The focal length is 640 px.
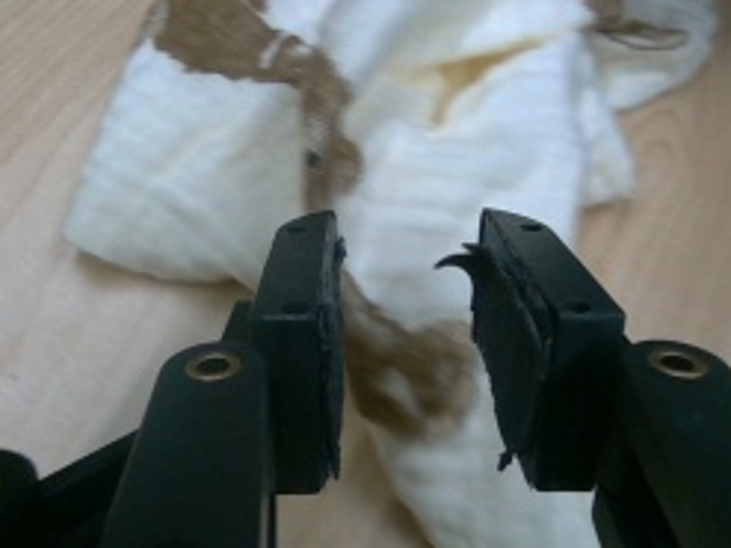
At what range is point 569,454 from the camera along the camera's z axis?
0.261ft

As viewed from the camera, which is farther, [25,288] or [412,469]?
[25,288]

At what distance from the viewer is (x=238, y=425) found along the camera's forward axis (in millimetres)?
65

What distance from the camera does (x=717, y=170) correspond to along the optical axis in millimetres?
194

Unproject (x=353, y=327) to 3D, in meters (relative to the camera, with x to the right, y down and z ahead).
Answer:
(-0.002, 0.009, 0.106)

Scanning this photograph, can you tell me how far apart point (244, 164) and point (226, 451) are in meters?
0.094

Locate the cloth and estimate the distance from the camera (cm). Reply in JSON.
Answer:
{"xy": [448, 114], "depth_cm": 13.8}

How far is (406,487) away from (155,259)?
0.074 m

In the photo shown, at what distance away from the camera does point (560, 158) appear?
144 millimetres

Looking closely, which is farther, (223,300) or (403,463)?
(223,300)

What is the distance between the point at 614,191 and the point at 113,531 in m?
0.159

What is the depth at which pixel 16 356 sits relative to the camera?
135mm

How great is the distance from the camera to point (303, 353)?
0.077 meters

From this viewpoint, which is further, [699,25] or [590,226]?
[699,25]

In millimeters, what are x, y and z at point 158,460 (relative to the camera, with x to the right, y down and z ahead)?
(-19, 18, 60)

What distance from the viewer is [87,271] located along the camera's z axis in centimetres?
14.6

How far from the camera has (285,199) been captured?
0.138 m

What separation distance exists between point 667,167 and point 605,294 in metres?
0.132
